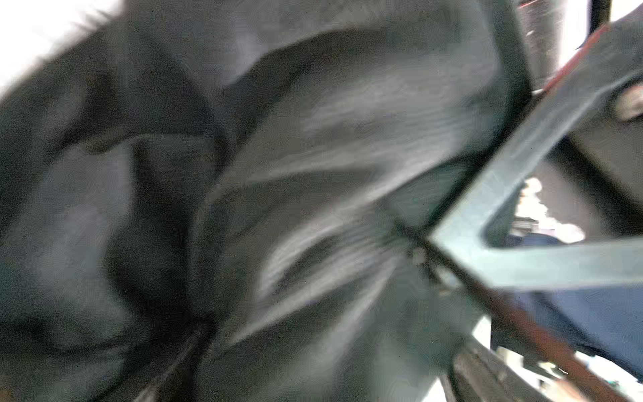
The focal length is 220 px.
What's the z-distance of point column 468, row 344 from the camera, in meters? Roughly 0.07m from the viewpoint.
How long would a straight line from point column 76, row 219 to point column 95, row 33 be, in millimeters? They're about 56mm apart.
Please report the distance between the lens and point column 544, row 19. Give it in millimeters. I'd say 193mm.
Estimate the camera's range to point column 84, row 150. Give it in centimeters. Depth: 7cm.
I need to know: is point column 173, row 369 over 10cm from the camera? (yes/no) No.
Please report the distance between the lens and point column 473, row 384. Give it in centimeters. Maybe 7cm.
